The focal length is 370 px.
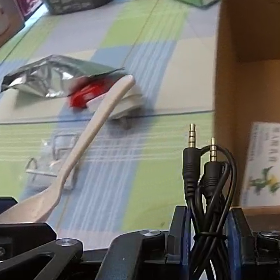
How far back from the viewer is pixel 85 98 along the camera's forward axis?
52.3 centimetres

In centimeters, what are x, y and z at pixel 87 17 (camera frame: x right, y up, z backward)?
(-11.3, 24.6, -75.0)

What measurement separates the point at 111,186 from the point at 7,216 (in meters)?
0.22

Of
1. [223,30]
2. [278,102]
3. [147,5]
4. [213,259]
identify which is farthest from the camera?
[147,5]

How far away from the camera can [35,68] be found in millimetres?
559

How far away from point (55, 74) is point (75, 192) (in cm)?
20.0

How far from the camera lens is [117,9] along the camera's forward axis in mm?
740

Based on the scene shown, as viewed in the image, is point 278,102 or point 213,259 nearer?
point 213,259

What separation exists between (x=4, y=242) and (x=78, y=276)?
9.8cm

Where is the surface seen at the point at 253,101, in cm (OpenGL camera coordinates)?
(13.7, 4.7, -44.9)

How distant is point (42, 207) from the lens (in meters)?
0.21

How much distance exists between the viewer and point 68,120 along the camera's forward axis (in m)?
0.53

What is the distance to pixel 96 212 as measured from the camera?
406mm

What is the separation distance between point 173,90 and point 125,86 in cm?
8.8

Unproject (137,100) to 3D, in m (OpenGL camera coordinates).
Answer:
(-0.003, 0.047, -0.461)

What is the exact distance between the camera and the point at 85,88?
527 mm

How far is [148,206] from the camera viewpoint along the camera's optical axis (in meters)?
0.39

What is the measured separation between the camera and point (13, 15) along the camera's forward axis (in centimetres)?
77.6

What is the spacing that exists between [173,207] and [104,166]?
109mm

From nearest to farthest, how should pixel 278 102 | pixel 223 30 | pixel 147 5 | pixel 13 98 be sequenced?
pixel 223 30, pixel 278 102, pixel 13 98, pixel 147 5

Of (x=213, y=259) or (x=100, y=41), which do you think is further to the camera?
(x=100, y=41)

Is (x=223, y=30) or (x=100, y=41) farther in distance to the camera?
(x=100, y=41)

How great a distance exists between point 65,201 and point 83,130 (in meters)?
0.12
